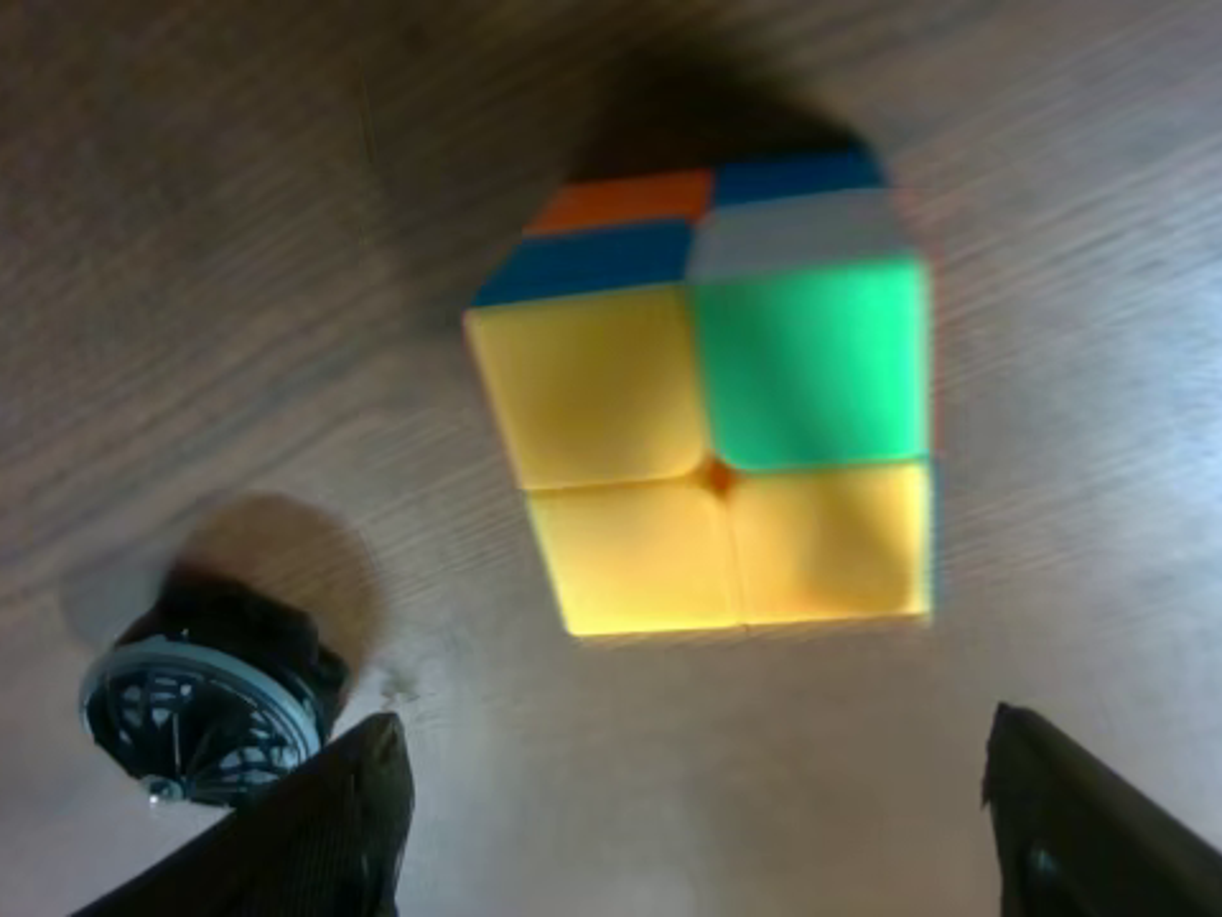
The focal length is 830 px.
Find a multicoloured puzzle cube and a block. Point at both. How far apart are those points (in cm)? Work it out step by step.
Multicoloured puzzle cube: at (698, 317), depth ≈ 8.7 cm
Block: at (833, 526), depth ≈ 9.8 cm
Offset in the image plane ≈ 2.8 cm
Depth offset = 9.8 - 8.7 = 1.1 cm
Distance = √(offset in the image plane² + depth offset²) = √(2.8² + 1.1²) = 3.0 cm
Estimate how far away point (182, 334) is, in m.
0.154
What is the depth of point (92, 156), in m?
0.137
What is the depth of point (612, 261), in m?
0.096
